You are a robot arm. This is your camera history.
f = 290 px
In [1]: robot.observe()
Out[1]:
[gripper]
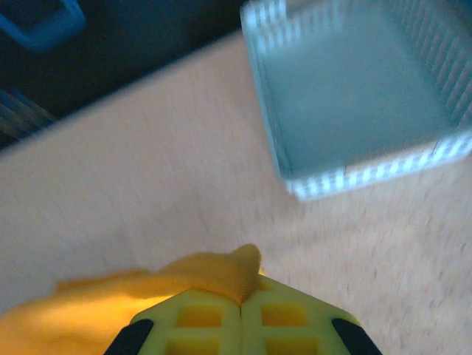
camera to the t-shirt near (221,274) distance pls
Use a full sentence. Seen from the camera, the t-shirt near (221,274) lies at a depth of 8 cm.
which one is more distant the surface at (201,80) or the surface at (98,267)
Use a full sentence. Given the surface at (201,80) and the surface at (98,267), the farther one from the lens is the surface at (201,80).
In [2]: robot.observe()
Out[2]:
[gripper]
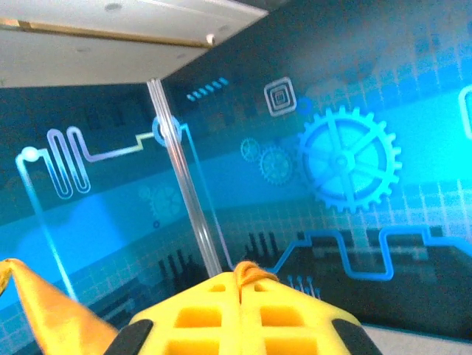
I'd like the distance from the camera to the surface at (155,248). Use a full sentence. The range from the camera to the surface at (155,248) is 101 cm.
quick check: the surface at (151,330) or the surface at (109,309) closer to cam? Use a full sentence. Of the surface at (151,330) and the surface at (109,309), the one in front from the camera's view is the surface at (151,330).
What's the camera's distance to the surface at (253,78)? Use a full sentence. The distance between the lens and the surface at (253,78) is 87 cm.
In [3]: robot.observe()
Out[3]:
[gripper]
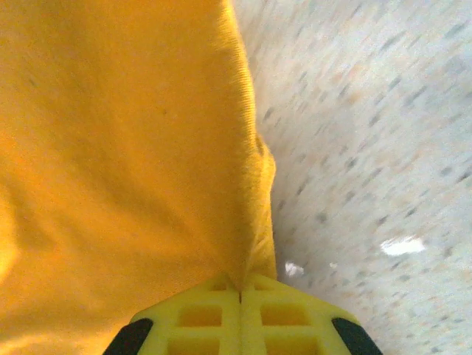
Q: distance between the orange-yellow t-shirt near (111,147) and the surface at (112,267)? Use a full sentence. The estimated distance from the surface at (112,267) to the orange-yellow t-shirt near (111,147) is 6 cm.
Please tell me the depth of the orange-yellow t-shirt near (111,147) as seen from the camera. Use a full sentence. The distance between the lens and the orange-yellow t-shirt near (111,147) is 12 cm.
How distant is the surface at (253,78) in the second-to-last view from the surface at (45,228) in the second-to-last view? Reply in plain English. Straight-line distance, the surface at (45,228) in the second-to-last view to the surface at (253,78) in the second-to-last view: 72 cm.
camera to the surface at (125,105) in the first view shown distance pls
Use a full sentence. The surface at (125,105) in the first view shown is at a depth of 58 cm.
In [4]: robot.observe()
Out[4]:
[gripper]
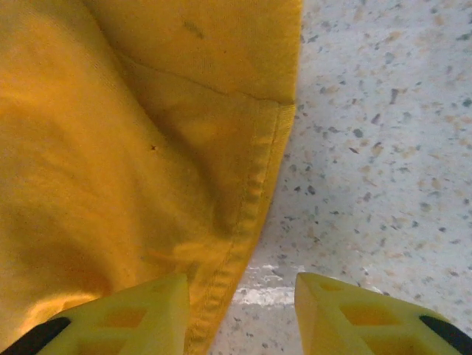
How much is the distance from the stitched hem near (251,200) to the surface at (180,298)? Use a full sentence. The vector from the stitched hem near (251,200) to the surface at (180,298) has a length of 4 cm.
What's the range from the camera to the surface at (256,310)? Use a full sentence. Seen from the camera, the surface at (256,310) lies at a depth of 12 cm.
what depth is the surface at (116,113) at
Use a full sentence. In this image, the depth of the surface at (116,113) is roughly 10 cm.
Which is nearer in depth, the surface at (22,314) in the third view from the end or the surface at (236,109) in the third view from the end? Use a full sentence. Between the surface at (22,314) in the third view from the end and the surface at (236,109) in the third view from the end, the lens is nearest to the surface at (22,314) in the third view from the end.
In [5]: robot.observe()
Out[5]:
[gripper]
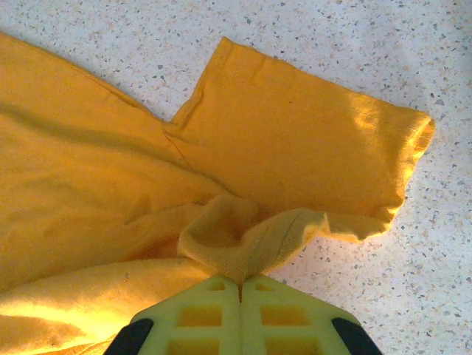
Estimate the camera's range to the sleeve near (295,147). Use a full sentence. The z-distance from the camera to the sleeve near (295,147) is 21 cm.
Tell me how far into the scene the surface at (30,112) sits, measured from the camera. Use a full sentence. Relative to the camera, the surface at (30,112) sits at a depth of 25 cm.
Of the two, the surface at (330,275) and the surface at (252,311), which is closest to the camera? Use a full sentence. When the surface at (330,275) and the surface at (252,311) are compared by distance to the camera, the closer is the surface at (252,311).
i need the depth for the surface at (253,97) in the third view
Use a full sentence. The camera sees the surface at (253,97) in the third view at a depth of 11 cm.
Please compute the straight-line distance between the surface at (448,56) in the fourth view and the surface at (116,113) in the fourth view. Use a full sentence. The distance separating the surface at (448,56) in the fourth view and the surface at (116,113) in the fourth view is roughly 11 cm.
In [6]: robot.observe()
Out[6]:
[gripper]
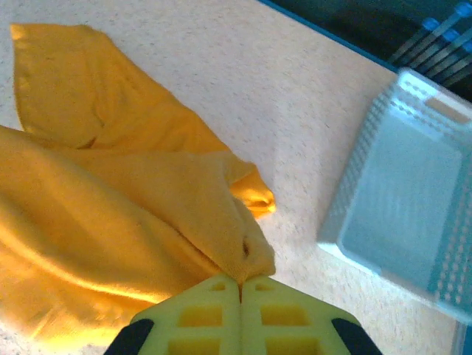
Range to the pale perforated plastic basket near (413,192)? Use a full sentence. The pale perforated plastic basket near (413,192) has a depth from the camera of 47 cm.
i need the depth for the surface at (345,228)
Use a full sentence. Along the camera's viewing axis, the surface at (345,228) is 35 cm out.
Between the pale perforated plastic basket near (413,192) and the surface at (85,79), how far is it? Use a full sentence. The segment joining the surface at (85,79) and the pale perforated plastic basket near (413,192) has a length of 53 cm.
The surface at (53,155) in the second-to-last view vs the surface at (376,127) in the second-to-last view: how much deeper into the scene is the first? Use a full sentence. Behind the surface at (376,127) in the second-to-last view, at a greater camera distance, sits the surface at (53,155) in the second-to-last view, by 5 cm.
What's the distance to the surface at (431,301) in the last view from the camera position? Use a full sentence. The surface at (431,301) in the last view appears at a camera distance of 35 cm.
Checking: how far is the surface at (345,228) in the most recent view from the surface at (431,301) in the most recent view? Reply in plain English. Straight-line distance, the surface at (345,228) in the most recent view to the surface at (431,301) in the most recent view: 14 cm.
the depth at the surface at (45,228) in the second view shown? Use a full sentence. The image puts the surface at (45,228) in the second view shown at a depth of 77 cm.
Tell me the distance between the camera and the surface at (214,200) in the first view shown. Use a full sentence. Along the camera's viewing axis, the surface at (214,200) in the first view shown is 41 cm out.
